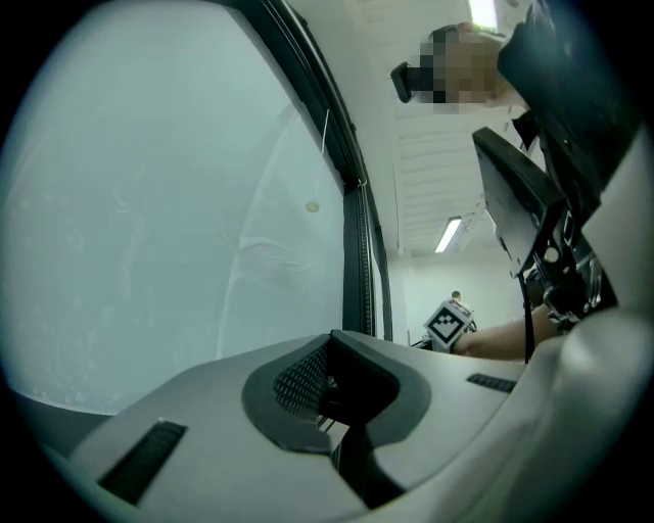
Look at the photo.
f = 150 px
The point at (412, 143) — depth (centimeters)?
Close to 117.6 cm.

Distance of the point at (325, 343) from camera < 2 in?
No

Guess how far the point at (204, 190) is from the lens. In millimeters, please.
I'd say 130 mm.

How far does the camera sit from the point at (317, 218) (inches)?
I'd say 14.8 in.

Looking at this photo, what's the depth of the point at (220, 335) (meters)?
Somewhere near 0.129 m.

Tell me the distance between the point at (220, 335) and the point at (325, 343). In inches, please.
Approximately 4.5 in.

